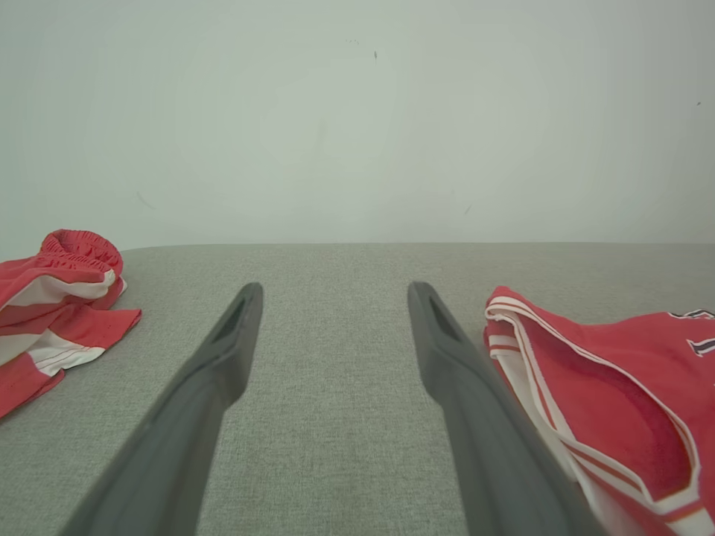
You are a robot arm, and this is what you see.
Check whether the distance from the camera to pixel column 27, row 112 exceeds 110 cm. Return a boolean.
False
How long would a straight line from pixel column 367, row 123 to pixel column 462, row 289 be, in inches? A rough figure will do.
Roughly 14 in.
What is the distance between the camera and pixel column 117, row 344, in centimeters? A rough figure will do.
Around 28 cm.
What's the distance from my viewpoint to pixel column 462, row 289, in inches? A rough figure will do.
Maybe 15 in.
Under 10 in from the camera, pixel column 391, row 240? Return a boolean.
False
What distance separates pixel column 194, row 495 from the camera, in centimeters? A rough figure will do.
I'd estimate 6 cm.
